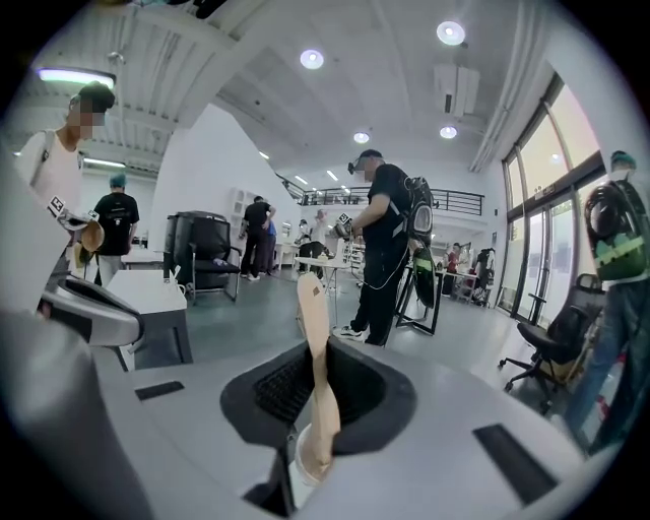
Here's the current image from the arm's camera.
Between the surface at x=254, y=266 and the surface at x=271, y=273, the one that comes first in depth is the surface at x=254, y=266.
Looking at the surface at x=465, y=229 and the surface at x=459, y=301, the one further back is the surface at x=465, y=229.
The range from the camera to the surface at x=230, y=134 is 2.39 m.
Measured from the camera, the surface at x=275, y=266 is 4.24 m away.
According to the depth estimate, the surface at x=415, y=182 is 0.79 m from the camera.
